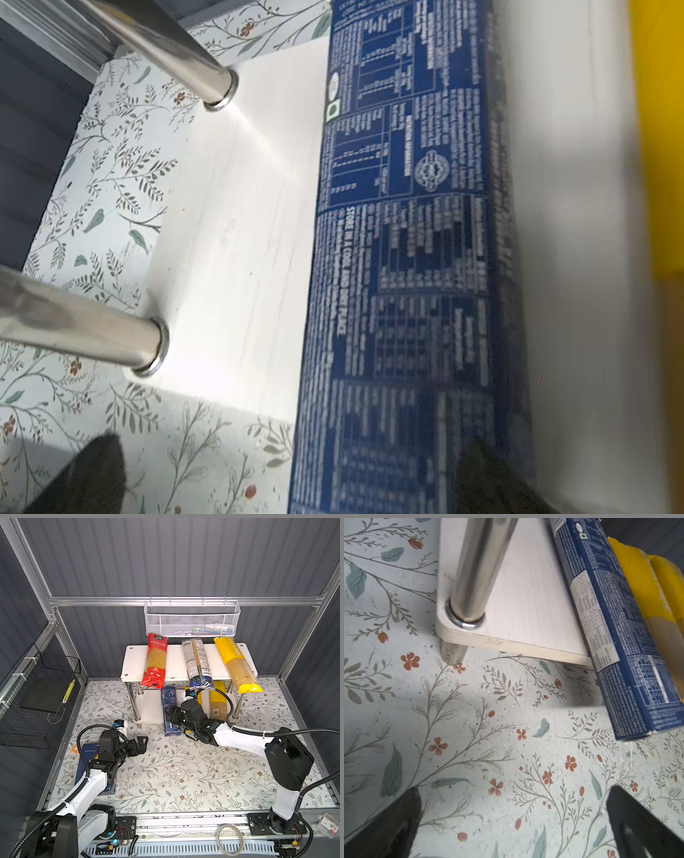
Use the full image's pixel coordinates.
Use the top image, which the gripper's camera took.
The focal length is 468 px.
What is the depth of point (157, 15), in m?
0.273
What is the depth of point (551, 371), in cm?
15.4
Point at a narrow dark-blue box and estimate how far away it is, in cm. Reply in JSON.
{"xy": [411, 258], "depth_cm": 15.9}
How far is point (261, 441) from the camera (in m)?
0.271
